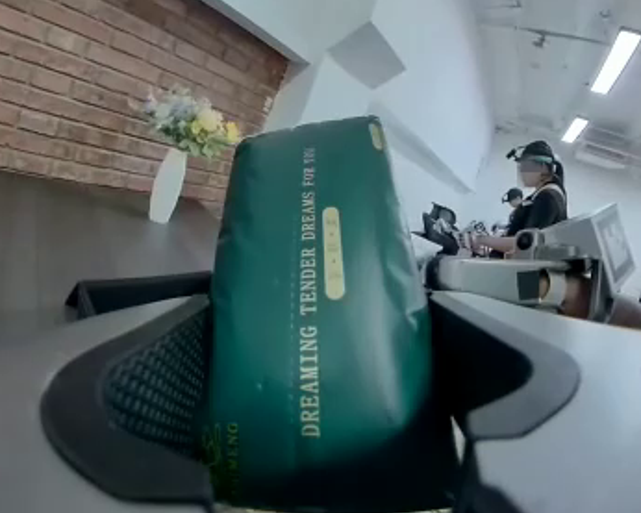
* **distance camera to the packet at 317,310:** 0.108m.
* **distance from camera to pixel 364,19:** 0.707m.
* **pixel 449,0 to the packet at 317,310 straight line:** 2.377m.
